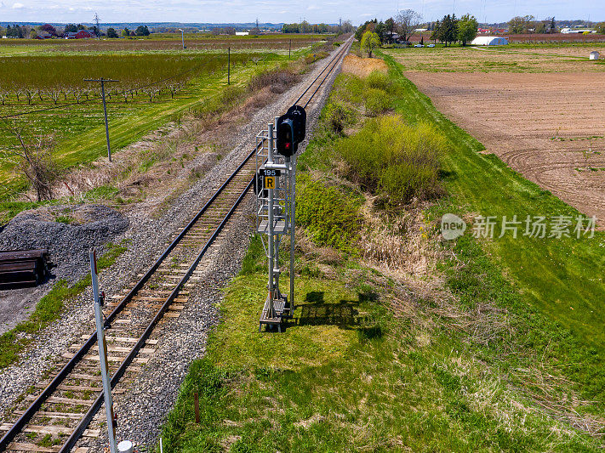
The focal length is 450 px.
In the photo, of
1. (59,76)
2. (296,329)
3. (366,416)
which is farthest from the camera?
(59,76)

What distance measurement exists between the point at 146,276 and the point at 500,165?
72.0 ft

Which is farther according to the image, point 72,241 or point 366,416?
point 72,241

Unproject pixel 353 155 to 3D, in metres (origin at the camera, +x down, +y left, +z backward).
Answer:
(-3.38, -2.43, -21.83)

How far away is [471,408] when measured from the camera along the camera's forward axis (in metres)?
9.65

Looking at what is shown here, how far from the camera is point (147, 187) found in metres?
22.9

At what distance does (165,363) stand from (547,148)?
30053mm

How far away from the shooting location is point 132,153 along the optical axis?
30997 millimetres

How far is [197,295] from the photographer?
13.5 metres

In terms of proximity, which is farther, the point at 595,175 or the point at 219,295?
the point at 595,175

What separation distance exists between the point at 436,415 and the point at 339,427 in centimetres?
208

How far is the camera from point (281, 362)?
429 inches

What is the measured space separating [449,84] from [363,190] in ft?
158

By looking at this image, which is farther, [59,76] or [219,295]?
[59,76]

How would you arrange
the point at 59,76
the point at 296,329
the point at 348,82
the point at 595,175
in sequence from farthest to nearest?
the point at 59,76, the point at 348,82, the point at 595,175, the point at 296,329

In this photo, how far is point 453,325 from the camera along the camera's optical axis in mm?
12958

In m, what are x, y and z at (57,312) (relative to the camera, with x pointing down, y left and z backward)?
(2.46, 7.02, -12.82)

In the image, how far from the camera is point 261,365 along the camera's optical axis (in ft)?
35.3

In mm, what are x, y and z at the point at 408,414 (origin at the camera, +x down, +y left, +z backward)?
(3903, -2203, -9506)

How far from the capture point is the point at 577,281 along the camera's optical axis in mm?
15854

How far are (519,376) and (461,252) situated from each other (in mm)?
6673

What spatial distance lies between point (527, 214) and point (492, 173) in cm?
578

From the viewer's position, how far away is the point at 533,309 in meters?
14.2
